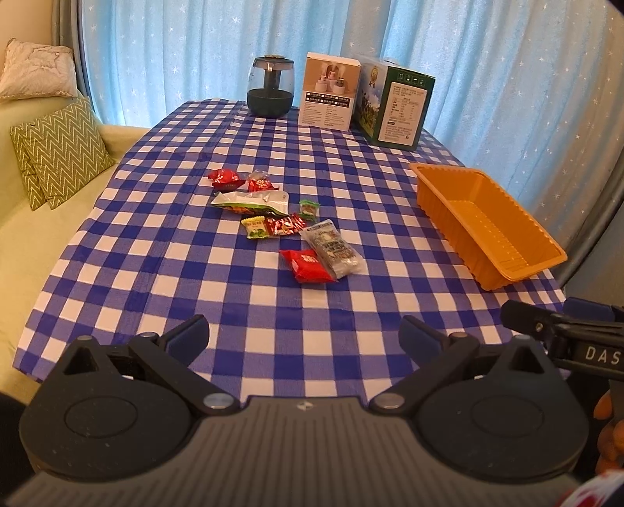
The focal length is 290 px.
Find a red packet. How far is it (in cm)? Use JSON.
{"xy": [308, 266], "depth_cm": 31.9}
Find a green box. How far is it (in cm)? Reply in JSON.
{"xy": [393, 103], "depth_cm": 58.9}
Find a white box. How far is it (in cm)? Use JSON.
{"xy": [329, 92], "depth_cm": 64.5}
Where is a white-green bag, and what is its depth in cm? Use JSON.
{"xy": [252, 201], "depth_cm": 40.2}
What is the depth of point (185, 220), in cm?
38.3
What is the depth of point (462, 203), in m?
0.528
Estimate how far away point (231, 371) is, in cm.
24.5
